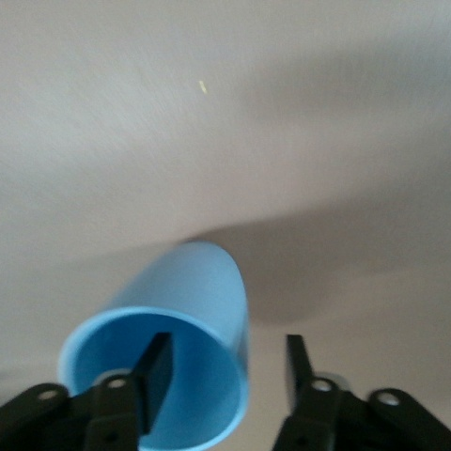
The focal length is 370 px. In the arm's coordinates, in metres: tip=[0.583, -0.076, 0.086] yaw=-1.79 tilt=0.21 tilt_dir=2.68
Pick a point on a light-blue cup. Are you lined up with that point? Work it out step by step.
Light-blue cup: at (196, 291)
Where the gripper would land: (241, 284)
Offset right in the image ~ -0.013 m
Offset up in the image ~ 0.035 m
Image right, in the arm's axes = (cos(yaw), sin(yaw)) = (cos(-1.79), sin(-1.79)) = (-0.217, -0.976)
Image up, in the arm's axes = (-sin(yaw), cos(yaw)) = (0.976, -0.217)
Move = offset right * image right + offset up * image up = -0.013 * (-0.217, -0.976) + 0.035 * (0.976, -0.217) = (0.037, 0.005) m
Goal = tip + move = (0.583, -0.076) + (0.037, 0.005) = (0.620, -0.071) m
Distance to move = sqrt(0.037**2 + 0.005**2) = 0.037 m
Lined up (within 0.02 m)? 0.037 >= 0.02, so no
